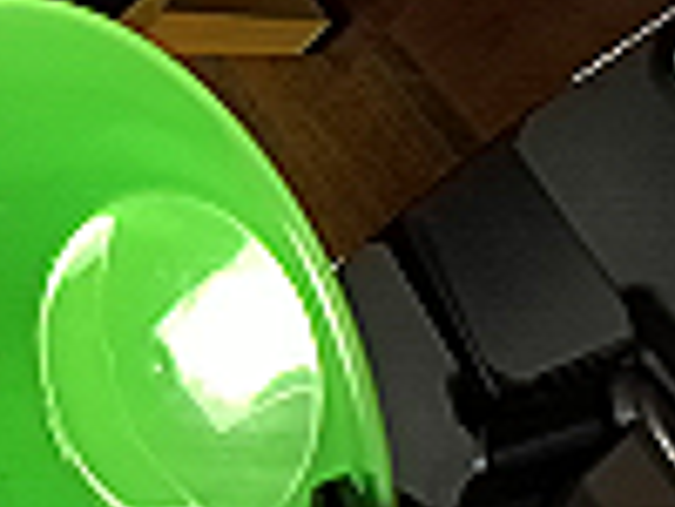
Say which is nearer to the lens: the bright green bowl at [37, 307] or the surface at [651, 402].

the bright green bowl at [37, 307]

Say which is nearer to the lens: the surface at [354, 368] or the surface at [131, 442].

the surface at [354, 368]

Say which is nearer to the lens: the surface at [334, 307] or the surface at [43, 84].

the surface at [334, 307]

Say which is nearer to the lens: the surface at [37, 496] or the surface at [455, 111].

the surface at [37, 496]

Distance of the bright green bowl at [37, 307] relative to the surface at [334, 307]?

around 12 centimeters

